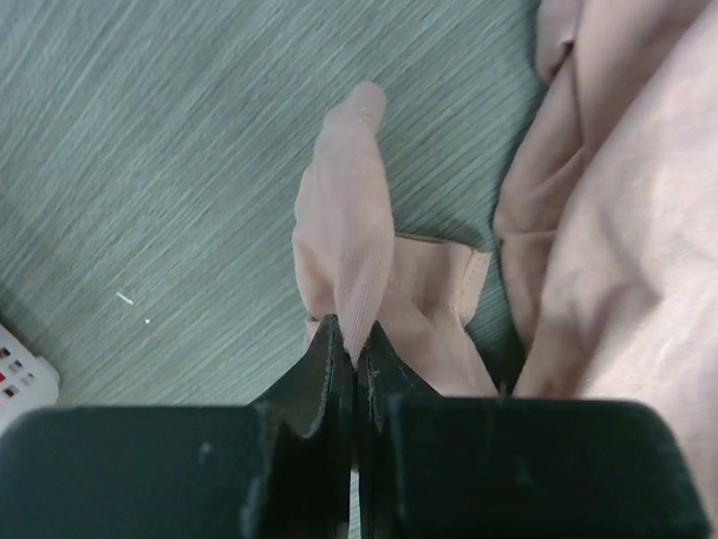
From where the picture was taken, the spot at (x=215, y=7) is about 7.5 in away.
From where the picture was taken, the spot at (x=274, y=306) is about 9.4 in away.
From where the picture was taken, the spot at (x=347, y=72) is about 7.4 in away.
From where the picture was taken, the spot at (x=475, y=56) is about 6.9 in away.
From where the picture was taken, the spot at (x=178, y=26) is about 7.8 in away.
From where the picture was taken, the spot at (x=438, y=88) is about 7.2 in away.
